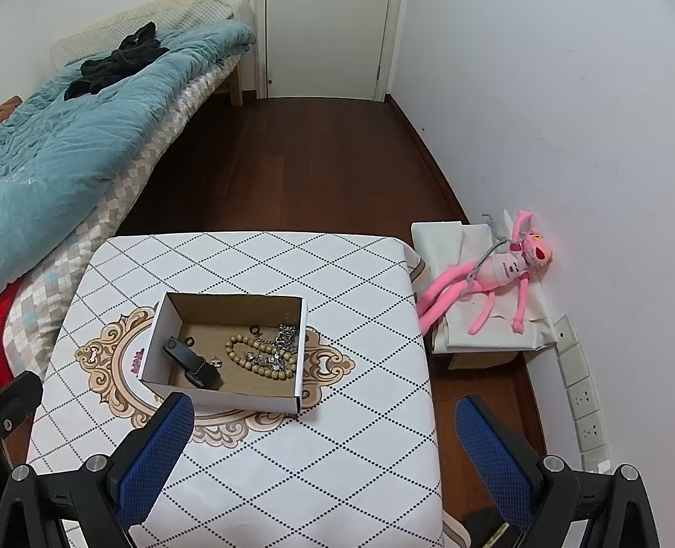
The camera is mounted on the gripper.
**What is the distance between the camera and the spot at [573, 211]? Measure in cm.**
62.1 cm.

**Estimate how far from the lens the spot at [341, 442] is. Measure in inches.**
12.9 in.

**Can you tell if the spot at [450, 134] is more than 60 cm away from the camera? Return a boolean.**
True

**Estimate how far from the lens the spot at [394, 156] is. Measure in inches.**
63.9 in.

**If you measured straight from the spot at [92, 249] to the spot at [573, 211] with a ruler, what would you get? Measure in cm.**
109.7 cm.

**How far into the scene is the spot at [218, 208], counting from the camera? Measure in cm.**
122.8 cm.

